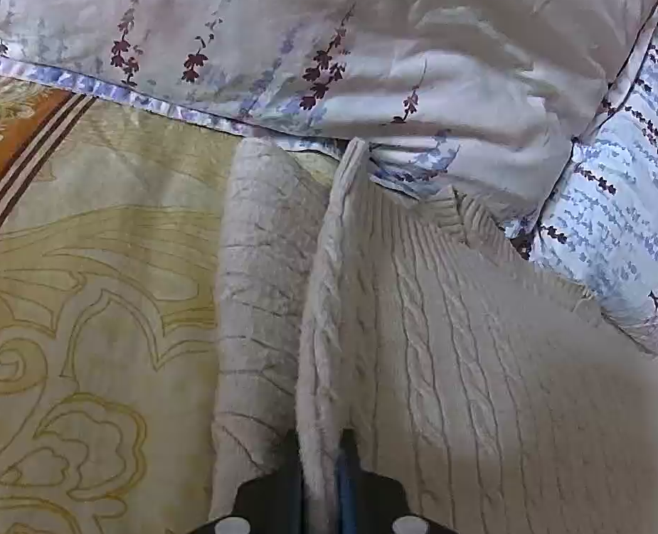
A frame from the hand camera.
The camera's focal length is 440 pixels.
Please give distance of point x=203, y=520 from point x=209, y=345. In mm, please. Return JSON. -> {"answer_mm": 61}
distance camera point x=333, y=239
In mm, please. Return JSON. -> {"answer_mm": 169}
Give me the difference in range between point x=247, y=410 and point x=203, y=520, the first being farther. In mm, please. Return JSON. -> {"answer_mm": 23}
